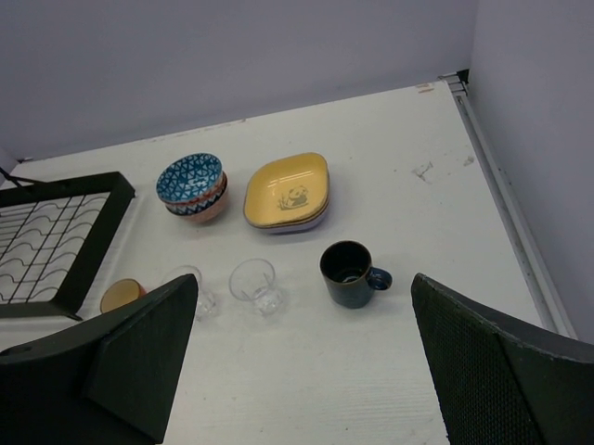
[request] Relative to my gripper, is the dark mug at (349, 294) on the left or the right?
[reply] Right.
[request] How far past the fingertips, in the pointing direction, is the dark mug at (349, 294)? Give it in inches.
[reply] 6 in.
